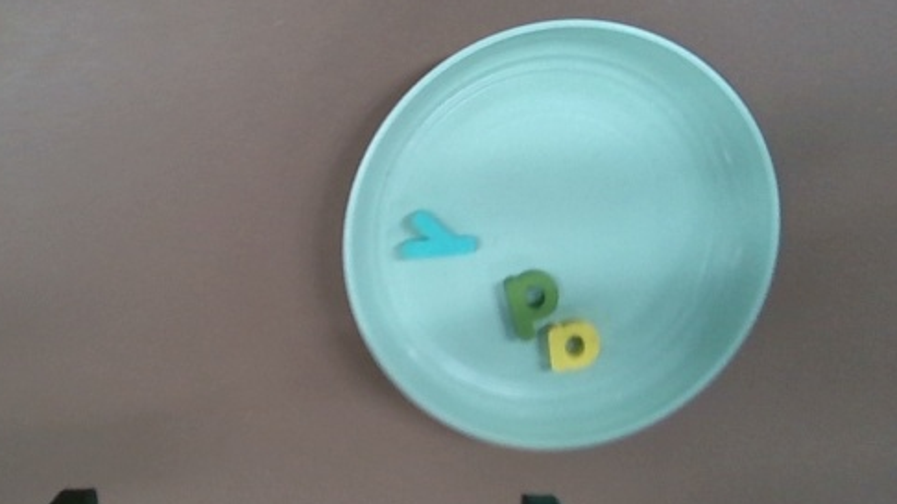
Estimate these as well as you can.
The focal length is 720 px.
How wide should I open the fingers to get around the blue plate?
0.197 metres.
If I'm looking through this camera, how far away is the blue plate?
0.342 metres.
